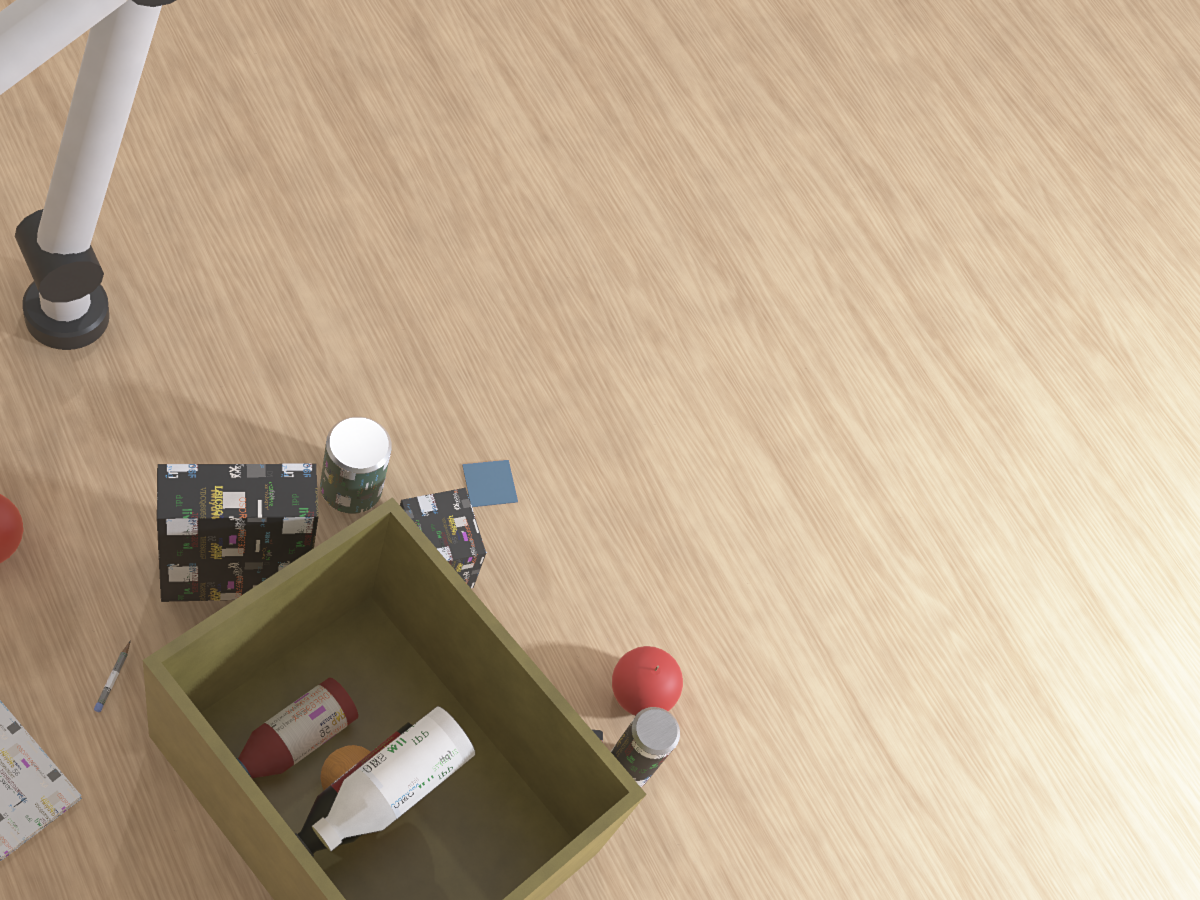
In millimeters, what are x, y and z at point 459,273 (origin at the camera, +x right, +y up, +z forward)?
(-185, 233, 2027)

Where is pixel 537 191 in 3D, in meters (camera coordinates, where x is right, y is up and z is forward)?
(-0.086, 0.357, 2.124)

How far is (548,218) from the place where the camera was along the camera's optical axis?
6.905 feet

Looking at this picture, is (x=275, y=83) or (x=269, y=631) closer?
(x=269, y=631)

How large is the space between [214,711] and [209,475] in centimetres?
27.4

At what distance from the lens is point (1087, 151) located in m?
2.409

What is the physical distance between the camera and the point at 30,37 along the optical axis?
1.392m

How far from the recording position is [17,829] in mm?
1555

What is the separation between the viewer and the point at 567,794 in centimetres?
162.7

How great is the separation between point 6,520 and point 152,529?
0.541 ft

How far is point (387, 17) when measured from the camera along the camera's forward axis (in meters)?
2.219

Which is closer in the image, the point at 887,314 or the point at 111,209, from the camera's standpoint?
the point at 111,209

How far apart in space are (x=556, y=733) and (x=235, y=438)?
565 mm

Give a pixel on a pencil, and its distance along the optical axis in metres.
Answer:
(112, 679), 1.655 metres

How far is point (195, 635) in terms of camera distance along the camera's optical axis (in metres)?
1.478

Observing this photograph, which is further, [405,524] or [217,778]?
[405,524]

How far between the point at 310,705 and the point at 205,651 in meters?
0.161

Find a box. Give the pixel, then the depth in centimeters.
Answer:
(231, 526), 157.5 centimeters

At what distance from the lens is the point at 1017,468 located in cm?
207.4
